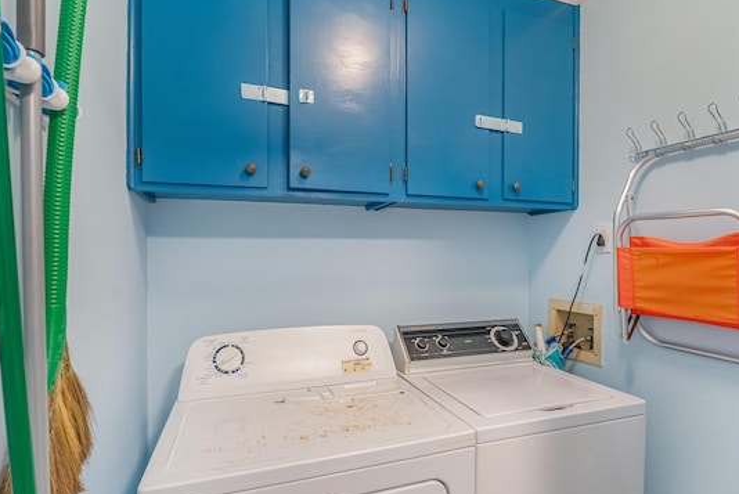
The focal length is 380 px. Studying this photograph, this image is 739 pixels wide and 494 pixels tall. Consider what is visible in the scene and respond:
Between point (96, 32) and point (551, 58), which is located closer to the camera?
point (96, 32)

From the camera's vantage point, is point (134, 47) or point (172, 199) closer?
point (134, 47)

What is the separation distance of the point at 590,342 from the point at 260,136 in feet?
5.66

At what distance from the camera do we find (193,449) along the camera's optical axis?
95 cm

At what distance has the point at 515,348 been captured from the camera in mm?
1802

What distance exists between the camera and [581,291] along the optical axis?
183 centimetres

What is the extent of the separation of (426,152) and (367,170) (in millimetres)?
285

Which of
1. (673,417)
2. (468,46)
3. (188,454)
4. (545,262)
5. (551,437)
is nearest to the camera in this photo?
(188,454)

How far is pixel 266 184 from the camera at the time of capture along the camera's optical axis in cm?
140

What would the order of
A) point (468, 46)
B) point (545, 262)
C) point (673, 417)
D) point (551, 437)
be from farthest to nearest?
point (545, 262)
point (468, 46)
point (673, 417)
point (551, 437)

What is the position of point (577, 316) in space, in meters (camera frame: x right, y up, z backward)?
(1.03, -0.35, -1.87)

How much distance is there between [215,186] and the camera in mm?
1345

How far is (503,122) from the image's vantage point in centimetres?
174

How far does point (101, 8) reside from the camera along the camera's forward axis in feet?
3.48

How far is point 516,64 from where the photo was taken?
178cm

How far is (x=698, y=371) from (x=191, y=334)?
1.96 metres

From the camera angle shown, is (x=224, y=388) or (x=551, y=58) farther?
(x=551, y=58)

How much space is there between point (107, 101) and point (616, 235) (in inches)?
72.4

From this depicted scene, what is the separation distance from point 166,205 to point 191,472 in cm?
110

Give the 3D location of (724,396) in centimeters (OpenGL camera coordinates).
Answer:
(122, -51, -128)

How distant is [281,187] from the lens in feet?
4.64

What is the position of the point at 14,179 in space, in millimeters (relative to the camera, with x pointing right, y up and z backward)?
(-568, 107, -607)

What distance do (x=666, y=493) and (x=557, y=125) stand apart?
1.61m
